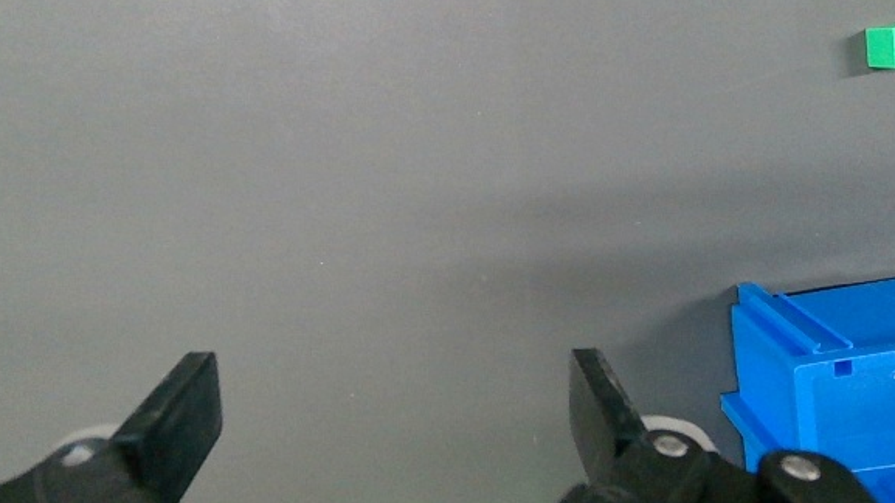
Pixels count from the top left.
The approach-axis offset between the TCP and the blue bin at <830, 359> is 26.8 centimeters.
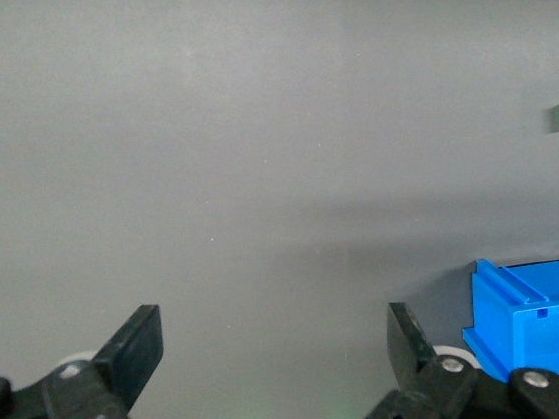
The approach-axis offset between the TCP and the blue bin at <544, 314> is 28.7 centimeters.
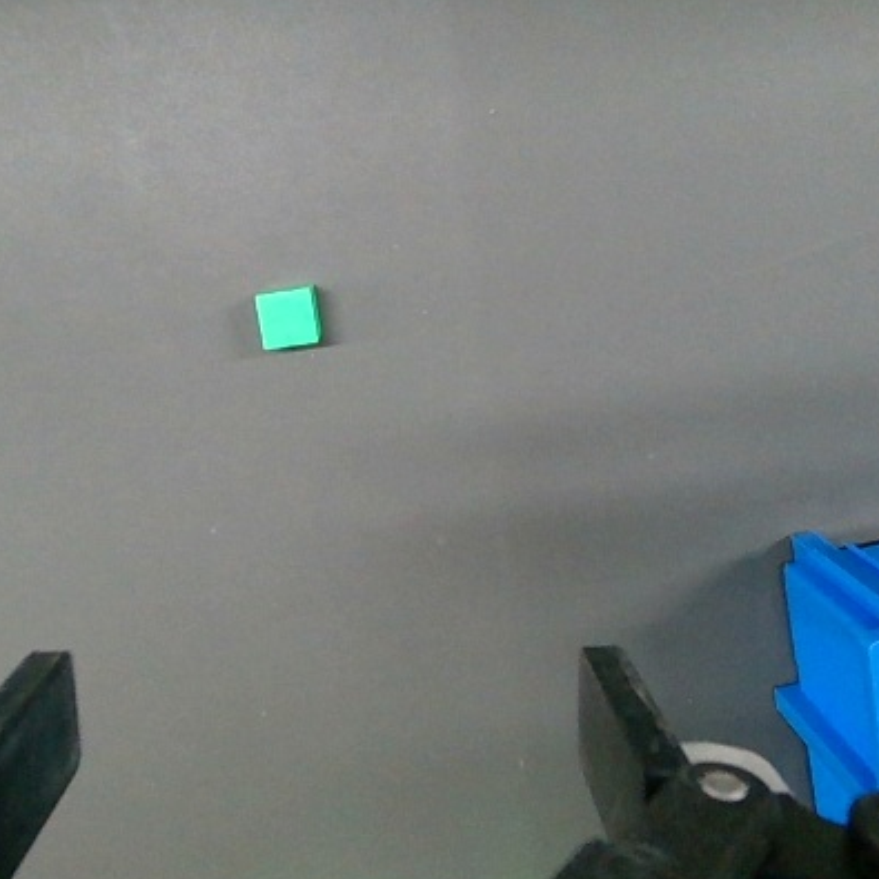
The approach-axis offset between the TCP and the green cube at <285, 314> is 38.6 centimeters.
